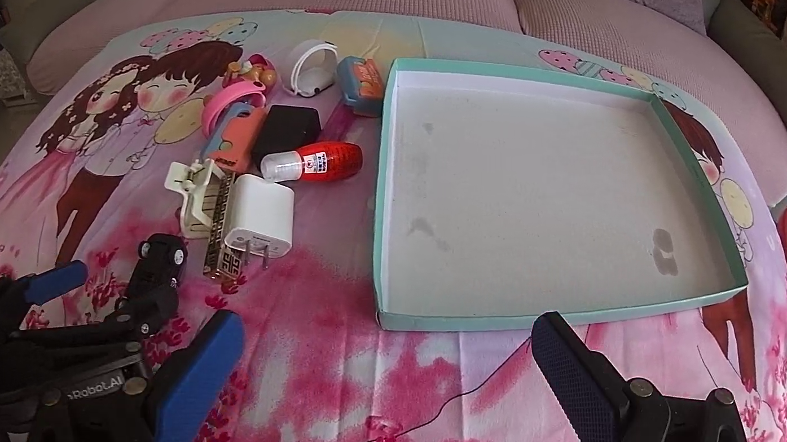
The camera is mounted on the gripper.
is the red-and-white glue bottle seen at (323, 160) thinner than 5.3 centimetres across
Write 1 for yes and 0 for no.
1
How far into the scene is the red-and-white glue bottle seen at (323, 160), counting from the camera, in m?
0.231 metres
